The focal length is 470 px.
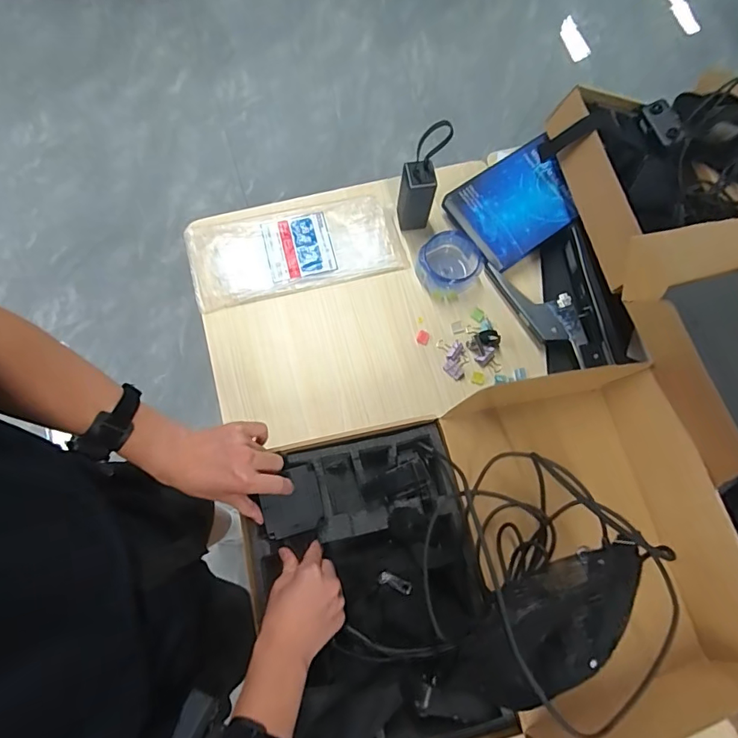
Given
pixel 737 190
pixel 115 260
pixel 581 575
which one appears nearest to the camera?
pixel 581 575

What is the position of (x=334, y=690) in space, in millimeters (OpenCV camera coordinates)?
(-38, 352, 514)

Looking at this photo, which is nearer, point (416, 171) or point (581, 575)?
point (581, 575)

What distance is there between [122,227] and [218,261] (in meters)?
1.013

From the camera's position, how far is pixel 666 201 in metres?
0.808

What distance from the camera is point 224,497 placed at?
53.2cm

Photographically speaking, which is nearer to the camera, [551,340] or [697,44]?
[551,340]

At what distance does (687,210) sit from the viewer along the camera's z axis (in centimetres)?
81.5

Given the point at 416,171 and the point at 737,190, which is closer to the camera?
the point at 416,171

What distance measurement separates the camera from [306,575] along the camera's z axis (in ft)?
1.712

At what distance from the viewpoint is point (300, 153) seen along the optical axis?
5.511 feet

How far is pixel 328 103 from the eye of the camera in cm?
171.9

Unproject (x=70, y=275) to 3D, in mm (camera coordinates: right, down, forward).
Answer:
(-1039, -324, 1637)

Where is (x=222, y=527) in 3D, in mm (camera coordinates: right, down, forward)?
(-376, 407, 1205)

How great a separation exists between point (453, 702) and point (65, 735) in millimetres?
361

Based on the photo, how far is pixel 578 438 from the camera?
0.623 metres

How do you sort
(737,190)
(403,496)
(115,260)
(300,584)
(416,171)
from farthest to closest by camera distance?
(115,260), (737,190), (416,171), (403,496), (300,584)

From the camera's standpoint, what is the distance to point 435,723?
0.520 metres

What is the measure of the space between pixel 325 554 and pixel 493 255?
0.585 m

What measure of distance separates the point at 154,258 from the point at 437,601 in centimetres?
147.3

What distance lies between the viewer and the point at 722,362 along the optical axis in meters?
0.660

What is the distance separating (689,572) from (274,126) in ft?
5.720

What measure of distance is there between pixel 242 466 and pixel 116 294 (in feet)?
4.389
